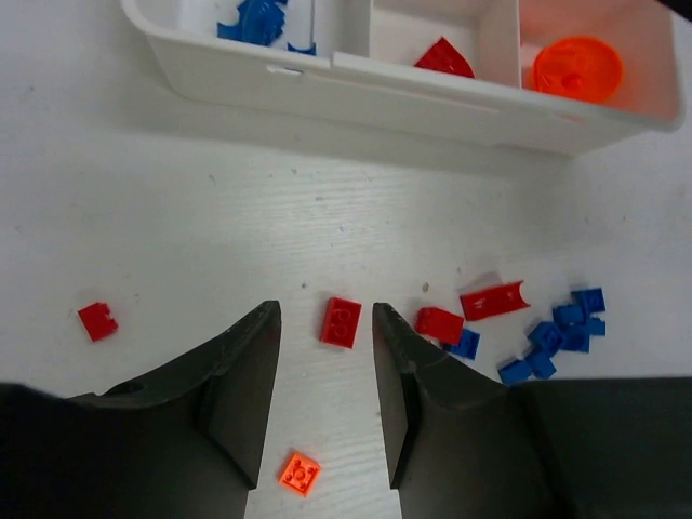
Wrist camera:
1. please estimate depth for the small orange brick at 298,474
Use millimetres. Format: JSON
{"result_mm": 208}
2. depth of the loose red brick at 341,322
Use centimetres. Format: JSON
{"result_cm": 21.8}
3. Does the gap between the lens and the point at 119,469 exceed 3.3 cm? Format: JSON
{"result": true}
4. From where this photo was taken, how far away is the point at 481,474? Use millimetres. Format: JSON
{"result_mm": 49}
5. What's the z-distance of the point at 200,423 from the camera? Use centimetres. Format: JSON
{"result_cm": 6.9}
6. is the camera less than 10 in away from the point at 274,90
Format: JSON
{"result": true}
